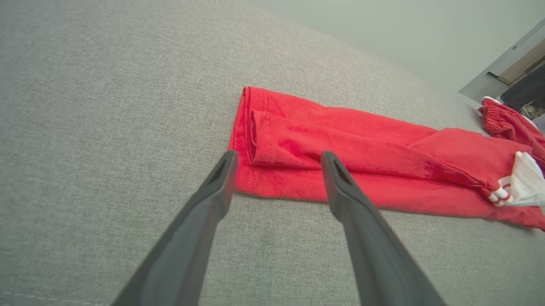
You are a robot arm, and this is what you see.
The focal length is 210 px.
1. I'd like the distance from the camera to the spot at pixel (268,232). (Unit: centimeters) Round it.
15 cm
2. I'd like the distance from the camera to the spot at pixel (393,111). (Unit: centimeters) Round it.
28 cm
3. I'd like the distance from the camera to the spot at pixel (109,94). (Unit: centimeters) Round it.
16 cm
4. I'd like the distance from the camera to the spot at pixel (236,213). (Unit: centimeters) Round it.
15 cm
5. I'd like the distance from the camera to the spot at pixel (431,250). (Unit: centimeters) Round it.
19 cm
